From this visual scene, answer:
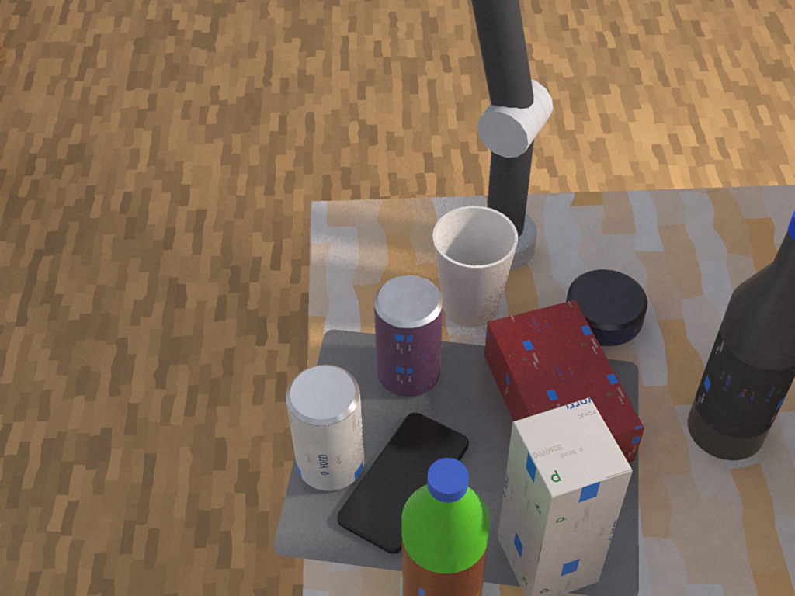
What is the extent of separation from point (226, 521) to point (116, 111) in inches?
44.05

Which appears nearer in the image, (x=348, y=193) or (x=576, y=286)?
(x=576, y=286)

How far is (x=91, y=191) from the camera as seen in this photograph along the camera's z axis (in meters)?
2.283

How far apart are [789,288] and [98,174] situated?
1.765 m

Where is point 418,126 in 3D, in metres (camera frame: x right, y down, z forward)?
(0.049, -0.389, 2.407)

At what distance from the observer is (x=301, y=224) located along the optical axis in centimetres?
221.2

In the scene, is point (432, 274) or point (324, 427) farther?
point (432, 274)

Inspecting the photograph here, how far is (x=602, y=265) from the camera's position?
3.938 ft

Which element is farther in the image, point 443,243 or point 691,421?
point 443,243

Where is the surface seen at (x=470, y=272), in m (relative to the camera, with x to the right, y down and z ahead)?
(0.073, -0.025, 1.059)

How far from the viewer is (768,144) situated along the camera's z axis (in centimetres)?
235.6

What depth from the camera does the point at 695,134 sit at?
2.380 metres

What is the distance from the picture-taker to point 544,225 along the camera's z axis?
48.86 inches

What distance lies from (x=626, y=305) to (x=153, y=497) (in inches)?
39.63

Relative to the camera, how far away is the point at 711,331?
113.7 centimetres

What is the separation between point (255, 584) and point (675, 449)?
0.881 m

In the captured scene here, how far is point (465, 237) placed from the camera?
1.131 meters
